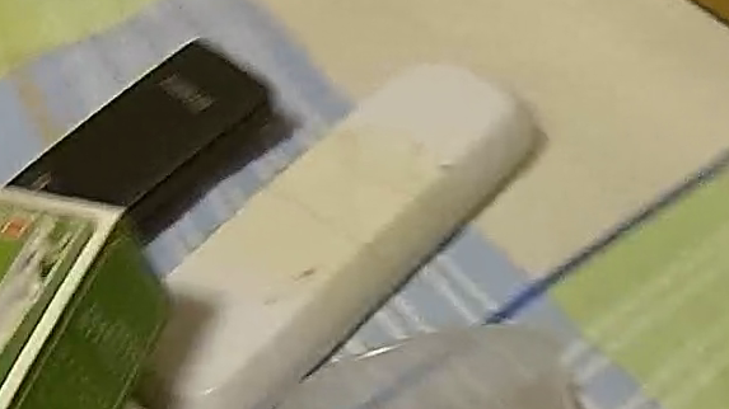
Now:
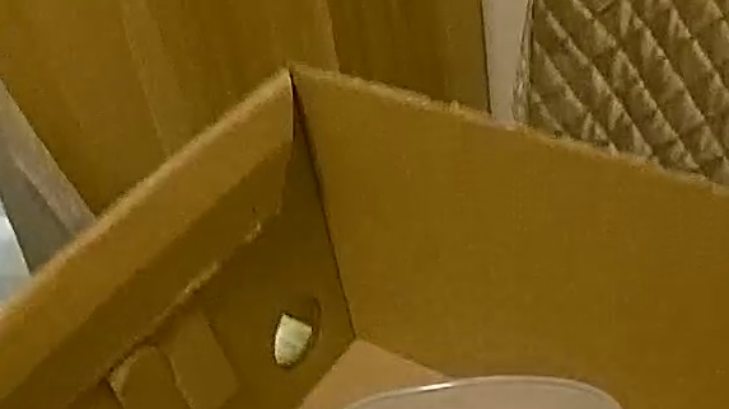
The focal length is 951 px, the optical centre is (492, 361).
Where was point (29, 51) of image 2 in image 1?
out of view
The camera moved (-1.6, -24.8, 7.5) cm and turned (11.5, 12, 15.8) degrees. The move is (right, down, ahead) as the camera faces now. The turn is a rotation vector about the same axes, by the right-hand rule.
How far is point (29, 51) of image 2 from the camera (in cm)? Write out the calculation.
Same point in image 1: out of view, so can't triangulate
Depth ≈ 44.9 cm
